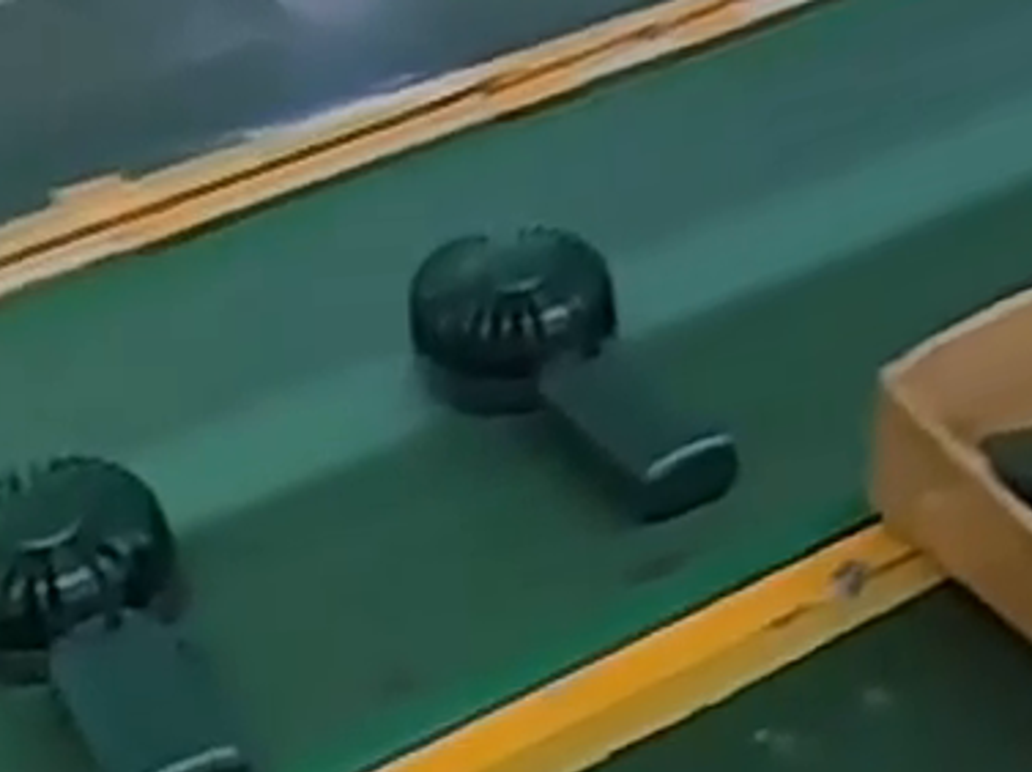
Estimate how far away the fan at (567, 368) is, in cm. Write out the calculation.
Opposite edges: (459, 236), (662, 521)
Real size ≈ 14.1 cm
Size in pixels = √((662 − 459)² + (521 − 236)²) = 350 px
Focal length ≈ 1970 px
Depth = focal length × real size / size in pixels = 1970 × 14.1 / 350 = 79.4 cm
